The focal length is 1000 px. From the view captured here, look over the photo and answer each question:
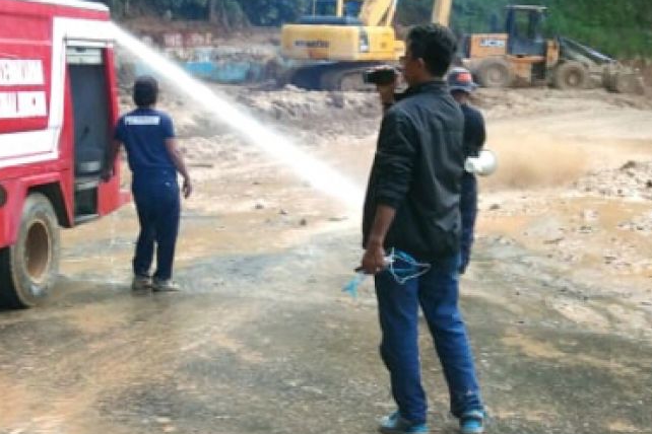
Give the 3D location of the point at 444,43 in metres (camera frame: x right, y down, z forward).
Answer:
(0.54, -0.79, 4.49)

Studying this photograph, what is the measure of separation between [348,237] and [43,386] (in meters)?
4.62

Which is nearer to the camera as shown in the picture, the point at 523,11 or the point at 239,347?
the point at 239,347

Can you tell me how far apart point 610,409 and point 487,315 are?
2.01m

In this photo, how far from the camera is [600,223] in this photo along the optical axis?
33.4 feet

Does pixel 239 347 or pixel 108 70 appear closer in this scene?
pixel 239 347

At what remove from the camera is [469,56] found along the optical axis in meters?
27.4

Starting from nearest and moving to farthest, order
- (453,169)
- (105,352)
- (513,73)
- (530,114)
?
(453,169) < (105,352) < (530,114) < (513,73)

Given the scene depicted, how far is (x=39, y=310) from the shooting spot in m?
7.05

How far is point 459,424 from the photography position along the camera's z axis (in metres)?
4.74

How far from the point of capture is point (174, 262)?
28.1 feet

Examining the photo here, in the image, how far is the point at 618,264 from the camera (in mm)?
8749

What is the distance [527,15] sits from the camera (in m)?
27.7

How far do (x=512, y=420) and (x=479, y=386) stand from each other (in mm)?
520

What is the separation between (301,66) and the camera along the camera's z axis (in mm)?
23591

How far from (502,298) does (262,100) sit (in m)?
12.4

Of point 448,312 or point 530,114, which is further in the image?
point 530,114

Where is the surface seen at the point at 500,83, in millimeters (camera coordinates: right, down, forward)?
(4718, -3614, 26658)

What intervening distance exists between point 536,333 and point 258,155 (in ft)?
31.7

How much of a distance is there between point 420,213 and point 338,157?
11045 mm

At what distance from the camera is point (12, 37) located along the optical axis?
664cm

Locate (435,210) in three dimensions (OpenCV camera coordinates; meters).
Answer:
(0.49, -0.03, 4.46)

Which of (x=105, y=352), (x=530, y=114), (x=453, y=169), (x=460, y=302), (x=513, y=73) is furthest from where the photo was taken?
(x=513, y=73)
